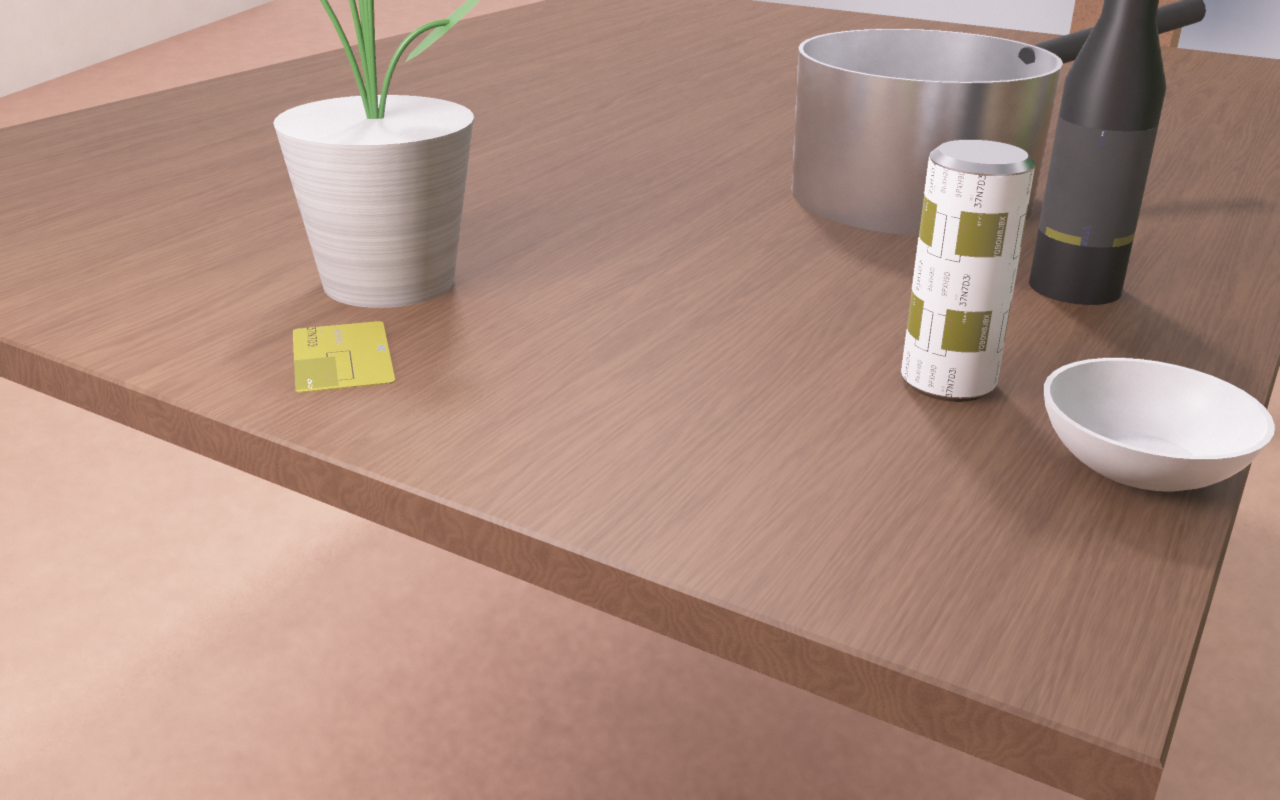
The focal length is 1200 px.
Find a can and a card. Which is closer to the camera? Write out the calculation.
Can: pixel (966, 268), depth ≈ 62.2 cm
Card: pixel (341, 357), depth ≈ 69.7 cm
Depths: 62.2 < 69.7
Answer: can
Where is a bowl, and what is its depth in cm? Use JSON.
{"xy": [1155, 422], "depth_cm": 62.6}
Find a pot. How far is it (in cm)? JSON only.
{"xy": [902, 121], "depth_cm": 86.4}
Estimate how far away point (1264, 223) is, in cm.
93.9
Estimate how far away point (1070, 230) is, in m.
0.770
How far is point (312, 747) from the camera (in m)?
1.269
